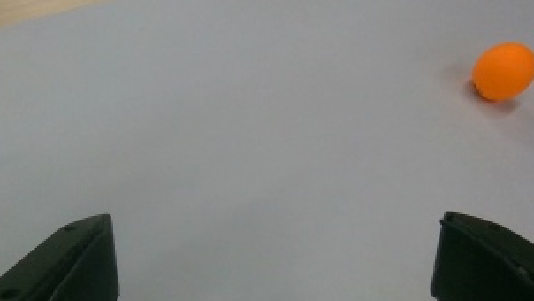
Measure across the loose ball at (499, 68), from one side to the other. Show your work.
Real size ~ 3.9 cm
Edges: (483, 52), (522, 91)
Size in the image = sqrt((522 - 483)**2 + (91 - 52)**2) = 55 px
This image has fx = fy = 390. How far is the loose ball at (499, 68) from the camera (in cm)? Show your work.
Distance = focal length * real size / size in the image = 390 * 3.9 / 55 = 27.7 cm
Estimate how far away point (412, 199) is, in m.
0.238
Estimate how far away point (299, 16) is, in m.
0.326
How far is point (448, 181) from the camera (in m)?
0.249
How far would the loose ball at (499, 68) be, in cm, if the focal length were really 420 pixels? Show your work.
Distance = focal length * real size / size in the image = 420 * 3.9 / 55 = 29.8 cm
